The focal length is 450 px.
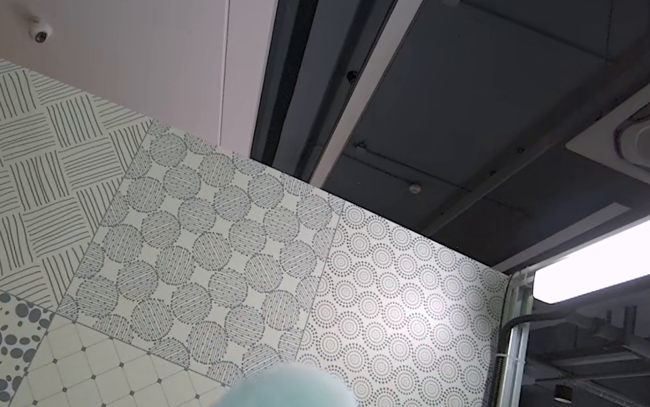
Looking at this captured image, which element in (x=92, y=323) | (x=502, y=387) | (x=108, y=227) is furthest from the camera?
(x=502, y=387)

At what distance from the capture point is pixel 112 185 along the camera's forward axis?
713 millimetres

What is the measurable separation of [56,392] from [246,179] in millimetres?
418

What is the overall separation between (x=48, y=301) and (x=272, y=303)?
33.5 cm

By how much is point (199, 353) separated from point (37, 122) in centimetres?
45.5

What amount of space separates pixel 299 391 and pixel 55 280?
70.1 cm

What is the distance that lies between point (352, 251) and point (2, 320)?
1.786 ft

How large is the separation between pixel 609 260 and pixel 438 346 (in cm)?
26.5

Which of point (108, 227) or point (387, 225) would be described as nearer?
point (108, 227)

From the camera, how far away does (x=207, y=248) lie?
27.97 inches

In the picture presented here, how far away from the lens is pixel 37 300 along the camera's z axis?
618 millimetres

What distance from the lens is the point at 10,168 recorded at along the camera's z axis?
0.687 m

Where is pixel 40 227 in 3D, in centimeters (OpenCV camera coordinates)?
(-44.2, 3.6, 66.0)

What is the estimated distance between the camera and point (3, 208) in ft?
2.162

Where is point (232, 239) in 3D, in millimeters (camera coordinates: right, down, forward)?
(-154, 56, 727)

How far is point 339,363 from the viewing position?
700 mm

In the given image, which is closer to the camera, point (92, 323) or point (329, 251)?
point (92, 323)

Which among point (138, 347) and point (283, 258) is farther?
point (283, 258)

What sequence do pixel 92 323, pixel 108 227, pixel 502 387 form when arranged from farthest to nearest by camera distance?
pixel 502 387
pixel 108 227
pixel 92 323

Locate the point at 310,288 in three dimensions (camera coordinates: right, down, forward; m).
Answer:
(-0.027, 0.131, 0.732)

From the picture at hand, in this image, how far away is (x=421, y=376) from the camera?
73.1cm

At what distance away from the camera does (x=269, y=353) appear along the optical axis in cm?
67.5

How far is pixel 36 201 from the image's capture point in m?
0.675
